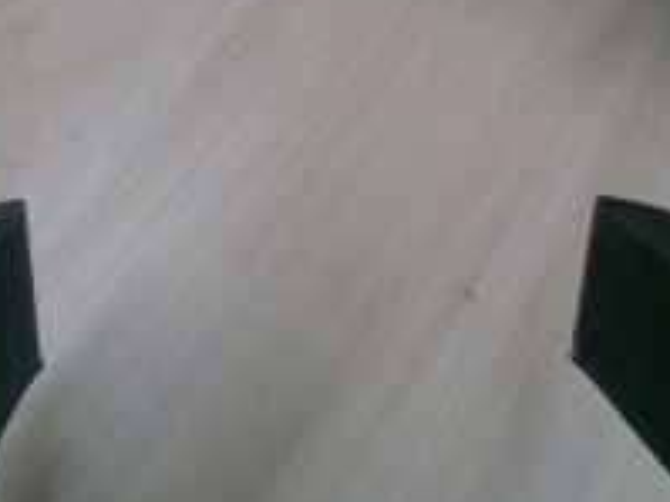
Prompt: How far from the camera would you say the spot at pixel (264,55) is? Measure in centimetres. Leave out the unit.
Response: 16.6

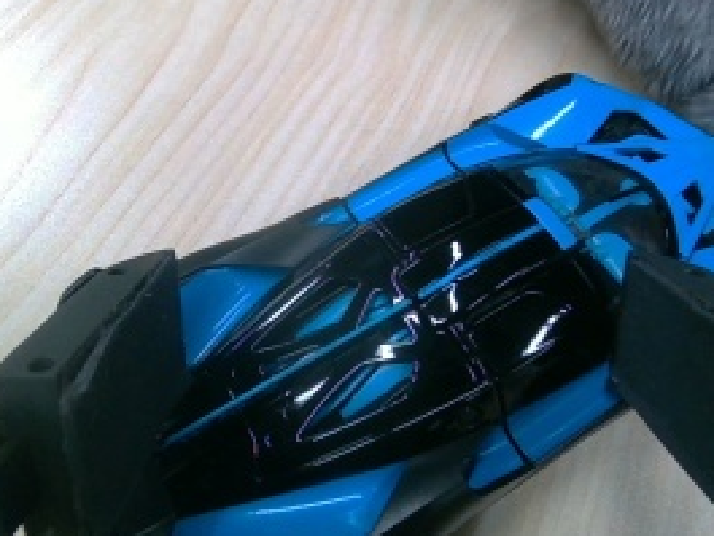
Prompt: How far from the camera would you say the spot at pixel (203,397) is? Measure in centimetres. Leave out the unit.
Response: 8.6

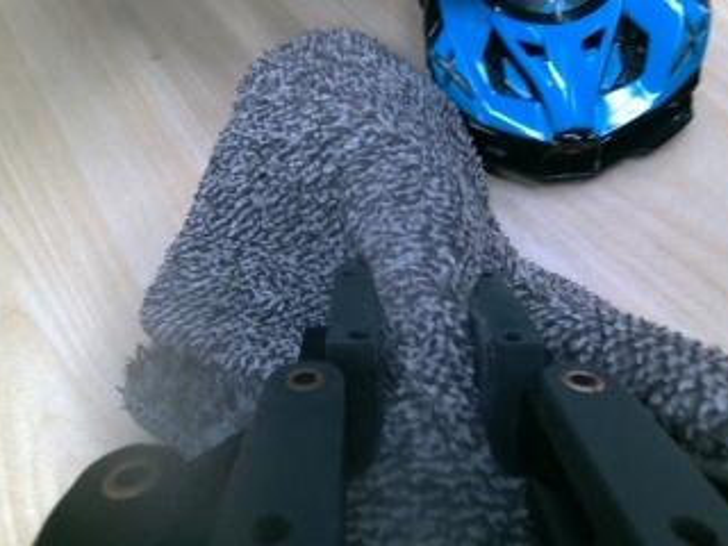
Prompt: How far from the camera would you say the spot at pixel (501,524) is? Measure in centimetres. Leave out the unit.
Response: 6.5

